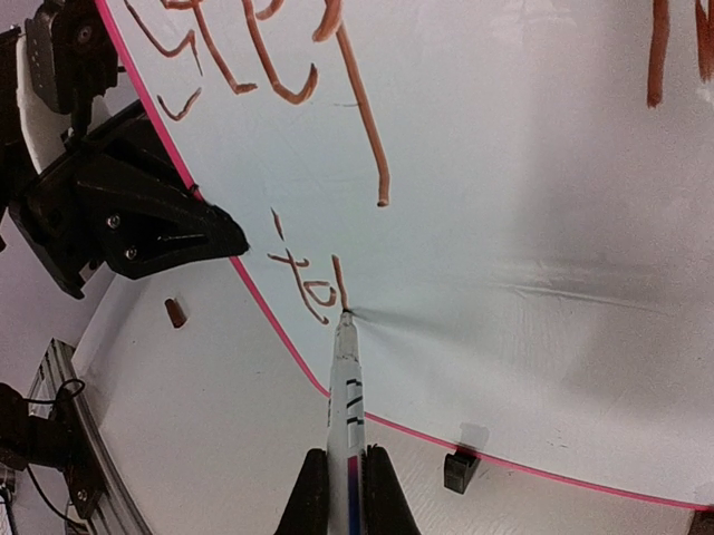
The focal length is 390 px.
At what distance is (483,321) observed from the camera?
11.2 centimetres

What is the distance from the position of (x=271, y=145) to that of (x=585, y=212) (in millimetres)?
83

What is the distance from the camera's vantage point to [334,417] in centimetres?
10.1

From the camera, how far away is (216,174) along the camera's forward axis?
129 mm

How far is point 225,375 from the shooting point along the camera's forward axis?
326 mm

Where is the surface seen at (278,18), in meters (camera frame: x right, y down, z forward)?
(-0.016, -0.056, 0.073)

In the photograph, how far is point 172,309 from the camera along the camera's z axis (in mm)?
400

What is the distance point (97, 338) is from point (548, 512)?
1.859ft

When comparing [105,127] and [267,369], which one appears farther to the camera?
[267,369]

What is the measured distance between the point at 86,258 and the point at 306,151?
0.451 feet

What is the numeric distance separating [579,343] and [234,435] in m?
0.281

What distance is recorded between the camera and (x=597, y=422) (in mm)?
115

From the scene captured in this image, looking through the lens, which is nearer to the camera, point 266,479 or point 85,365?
point 266,479

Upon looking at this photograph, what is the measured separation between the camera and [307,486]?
72 mm

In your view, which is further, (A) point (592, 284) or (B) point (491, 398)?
(B) point (491, 398)

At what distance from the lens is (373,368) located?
0.175 m

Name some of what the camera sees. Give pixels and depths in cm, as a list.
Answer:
- marker (347, 390): 10.9 cm

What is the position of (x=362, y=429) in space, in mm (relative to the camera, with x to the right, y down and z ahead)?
(4, 44, 98)
